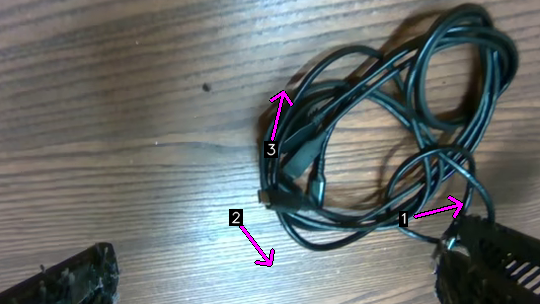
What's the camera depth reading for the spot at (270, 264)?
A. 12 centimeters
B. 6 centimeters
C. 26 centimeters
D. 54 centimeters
C
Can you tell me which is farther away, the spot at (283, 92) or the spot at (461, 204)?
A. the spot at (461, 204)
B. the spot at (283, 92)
A
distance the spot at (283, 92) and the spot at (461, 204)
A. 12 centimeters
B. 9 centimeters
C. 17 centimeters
C
